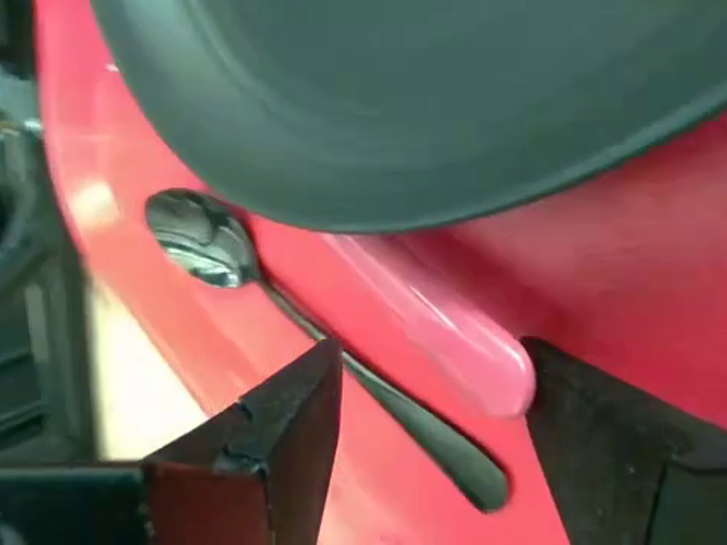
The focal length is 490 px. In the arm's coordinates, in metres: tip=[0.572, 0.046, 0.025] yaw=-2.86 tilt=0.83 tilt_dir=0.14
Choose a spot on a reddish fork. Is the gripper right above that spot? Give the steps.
Reddish fork: pixel (427, 327)
Spot straight below the gripper: (439, 356)
Offset right in the picture: about -0.003 m
Offset up in the picture: about 0.006 m
Picture right, in the arm's axes = (cos(yaw), sin(yaw)) = (cos(-2.86), sin(-2.86)) = (-0.961, -0.278)
Picture up, in the arm's axes = (-sin(yaw), cos(yaw)) = (0.278, -0.961)
Move = offset right * picture right + offset up * picture up = -0.003 * (-0.961, -0.278) + 0.006 * (0.278, -0.961) = (0.005, -0.005) m
Goal = tip + move = (0.572, 0.046) + (0.005, -0.005) = (0.577, 0.041) m
Distance to move = sqrt(0.005^2 + (-0.005)^2) = 0.007 m
Lined up (within 0.02 m)? 0.007 < 0.02, so yes
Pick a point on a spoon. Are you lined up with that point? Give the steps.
Spoon: pixel (205, 244)
Spot straight below the gripper: (439, 356)
Offset right in the picture: about -0.113 m
Offset up in the picture: about 0.010 m
Picture right, in the arm's axes = (cos(yaw), sin(yaw)) = (cos(-2.86), sin(-2.86)) = (-0.961, -0.278)
Picture up, in the arm's axes = (-sin(yaw), cos(yaw)) = (0.278, -0.961)
Move = offset right * picture right + offset up * picture up = -0.113 * (-0.961, -0.278) + 0.010 * (0.278, -0.961) = (0.111, 0.022) m
Goal = tip + move = (0.572, 0.046) + (0.111, 0.022) = (0.683, 0.068) m
Distance to move = sqrt(0.111^2 + 0.022^2) = 0.113 m
Lined up (within 0.02 m)? 0.113 >= 0.02, so no
